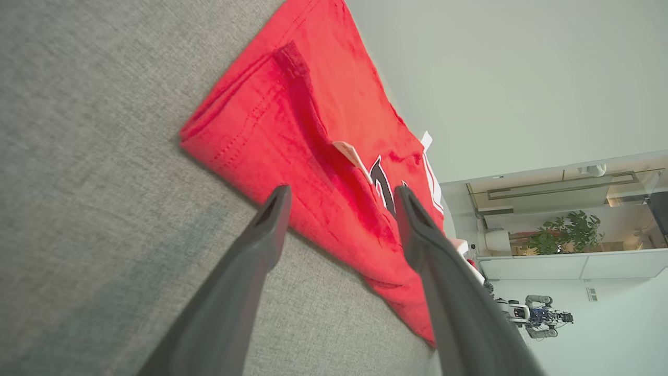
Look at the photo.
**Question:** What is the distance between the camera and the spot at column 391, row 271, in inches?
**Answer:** 8.4

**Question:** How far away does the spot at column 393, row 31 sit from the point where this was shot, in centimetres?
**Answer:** 57.9

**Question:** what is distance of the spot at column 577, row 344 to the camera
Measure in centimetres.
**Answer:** 236.6

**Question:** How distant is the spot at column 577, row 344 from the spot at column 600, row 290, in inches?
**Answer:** 25.7

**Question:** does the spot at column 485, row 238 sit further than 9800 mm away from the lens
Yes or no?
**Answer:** No.

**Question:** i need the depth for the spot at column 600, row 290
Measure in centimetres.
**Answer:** 256.4

